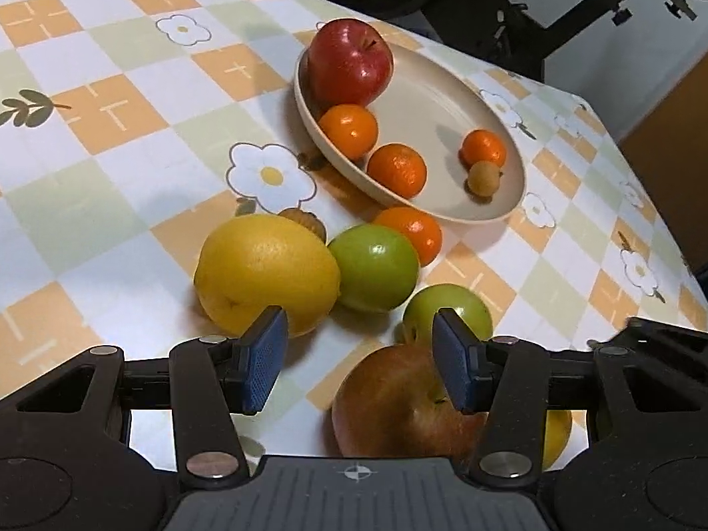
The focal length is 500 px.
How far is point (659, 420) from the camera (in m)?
0.062
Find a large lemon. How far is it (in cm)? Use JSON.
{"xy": [260, 260], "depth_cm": 19.3}
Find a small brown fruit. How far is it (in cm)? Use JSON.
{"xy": [485, 175], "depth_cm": 36.1}
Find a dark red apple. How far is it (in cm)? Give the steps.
Pixel: (348, 58)
Endpoints: (307, 64), (393, 60)
Size in pixels = sqrt((393 - 307)^2 + (64 - 60)^2) = 86 px
Actual size ≈ 5.9 cm
Distance = focal length * actual size / size in pixels = 500 * 5.9 / 86 = 34.3 cm
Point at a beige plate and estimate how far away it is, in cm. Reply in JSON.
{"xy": [426, 109], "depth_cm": 41.8}
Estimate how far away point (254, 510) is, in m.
0.051
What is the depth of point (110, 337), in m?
0.190
